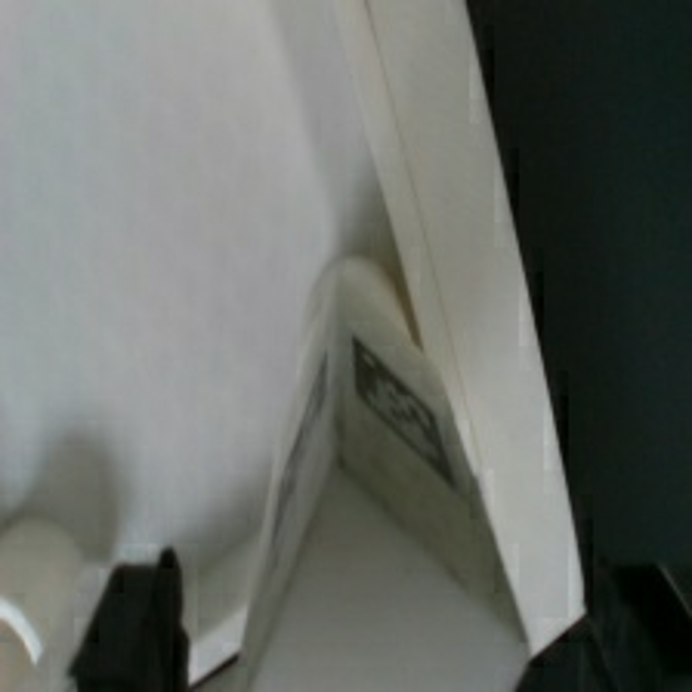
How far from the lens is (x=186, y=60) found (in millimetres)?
138

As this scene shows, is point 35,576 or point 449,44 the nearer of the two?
point 449,44

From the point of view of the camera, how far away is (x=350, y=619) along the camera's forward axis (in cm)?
6.5

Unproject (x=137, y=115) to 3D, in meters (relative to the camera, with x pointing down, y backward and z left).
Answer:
(-0.036, -0.140, 0.061)

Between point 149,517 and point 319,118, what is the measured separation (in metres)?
0.091

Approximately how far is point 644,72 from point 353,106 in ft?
0.281

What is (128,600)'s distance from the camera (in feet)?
0.246

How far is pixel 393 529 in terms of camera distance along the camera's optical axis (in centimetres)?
6.3

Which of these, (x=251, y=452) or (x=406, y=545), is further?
(x=251, y=452)

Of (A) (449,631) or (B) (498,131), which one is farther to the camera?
(B) (498,131)

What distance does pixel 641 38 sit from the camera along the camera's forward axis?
0.466 ft

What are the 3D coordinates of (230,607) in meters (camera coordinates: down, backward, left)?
(0.045, -0.146, 0.036)

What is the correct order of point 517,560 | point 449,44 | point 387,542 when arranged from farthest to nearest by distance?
point 517,560, point 449,44, point 387,542

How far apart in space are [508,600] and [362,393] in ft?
0.098

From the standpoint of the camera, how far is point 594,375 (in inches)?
6.26

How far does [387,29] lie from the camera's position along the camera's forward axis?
113mm

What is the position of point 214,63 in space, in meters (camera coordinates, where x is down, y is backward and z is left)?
(-0.044, -0.138, 0.039)

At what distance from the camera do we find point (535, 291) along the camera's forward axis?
15.4cm

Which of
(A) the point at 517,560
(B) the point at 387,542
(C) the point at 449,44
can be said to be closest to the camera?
(B) the point at 387,542

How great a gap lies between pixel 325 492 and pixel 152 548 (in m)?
0.121

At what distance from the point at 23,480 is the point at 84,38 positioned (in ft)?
0.268

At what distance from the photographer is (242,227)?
0.146m

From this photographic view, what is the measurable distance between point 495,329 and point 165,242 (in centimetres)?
9.6
